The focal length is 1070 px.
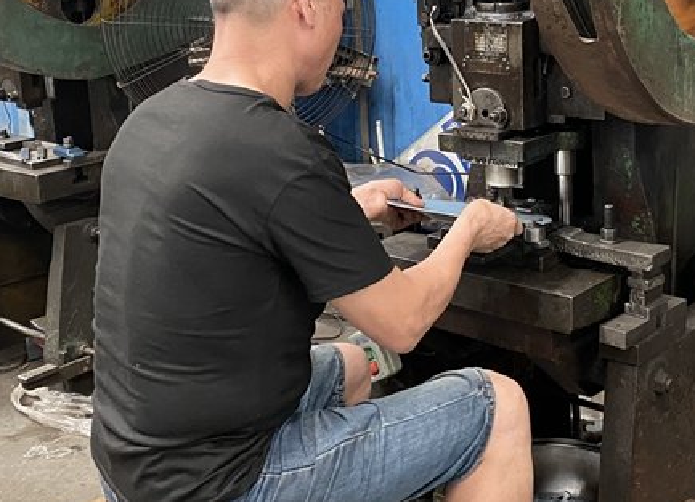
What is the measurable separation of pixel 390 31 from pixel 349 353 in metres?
2.05

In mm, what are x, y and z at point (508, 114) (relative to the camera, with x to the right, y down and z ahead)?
(248, -211, 1649)

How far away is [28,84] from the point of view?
3.05 meters

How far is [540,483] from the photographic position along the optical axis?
2229 millimetres

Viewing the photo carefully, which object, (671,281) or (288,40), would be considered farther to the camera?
(671,281)

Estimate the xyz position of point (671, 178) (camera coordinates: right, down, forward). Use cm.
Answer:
(56, -12, 185)

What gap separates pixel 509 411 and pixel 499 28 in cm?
58

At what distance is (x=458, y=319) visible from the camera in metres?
1.84

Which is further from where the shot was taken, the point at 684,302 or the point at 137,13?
the point at 137,13

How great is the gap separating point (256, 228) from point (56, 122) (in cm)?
195

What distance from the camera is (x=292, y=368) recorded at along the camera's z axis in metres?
1.50

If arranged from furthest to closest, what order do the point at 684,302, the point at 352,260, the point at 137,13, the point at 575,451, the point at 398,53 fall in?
the point at 398,53
the point at 137,13
the point at 575,451
the point at 684,302
the point at 352,260

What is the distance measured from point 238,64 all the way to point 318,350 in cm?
58

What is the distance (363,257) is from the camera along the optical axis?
141 cm

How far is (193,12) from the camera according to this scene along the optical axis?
2935 millimetres

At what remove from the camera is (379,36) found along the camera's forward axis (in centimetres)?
374

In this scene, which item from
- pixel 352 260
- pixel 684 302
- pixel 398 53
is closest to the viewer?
pixel 352 260

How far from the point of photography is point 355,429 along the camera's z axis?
5.10 ft

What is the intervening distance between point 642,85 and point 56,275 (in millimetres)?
2063

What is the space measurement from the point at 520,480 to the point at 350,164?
85.8 inches

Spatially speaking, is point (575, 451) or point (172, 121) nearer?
point (172, 121)

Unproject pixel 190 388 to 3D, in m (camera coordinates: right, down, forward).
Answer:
(-0.21, 0.18, 1.43)

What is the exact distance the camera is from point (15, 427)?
2968 mm
